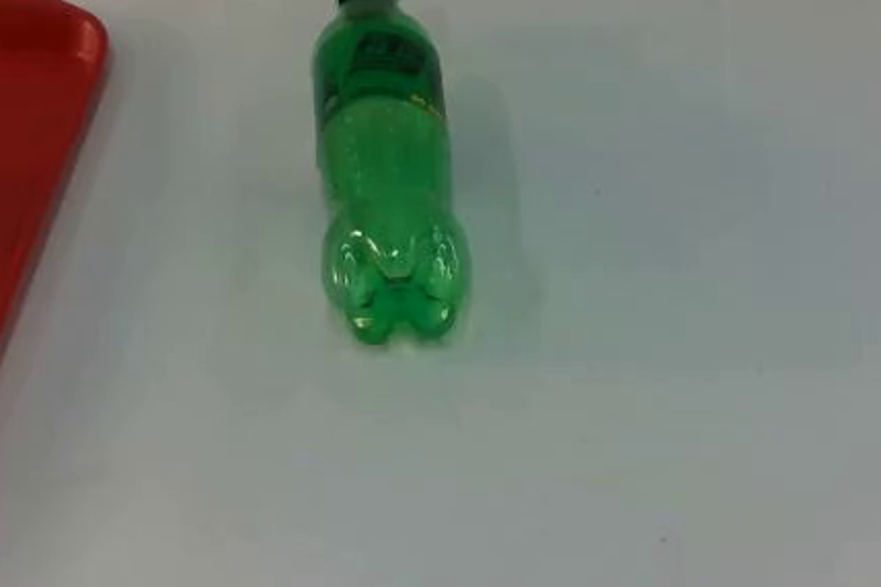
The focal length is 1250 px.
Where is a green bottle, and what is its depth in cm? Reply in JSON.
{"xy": [395, 245], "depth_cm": 49.9}
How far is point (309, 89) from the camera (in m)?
0.644
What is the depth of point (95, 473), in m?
0.489
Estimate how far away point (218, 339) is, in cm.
53.2
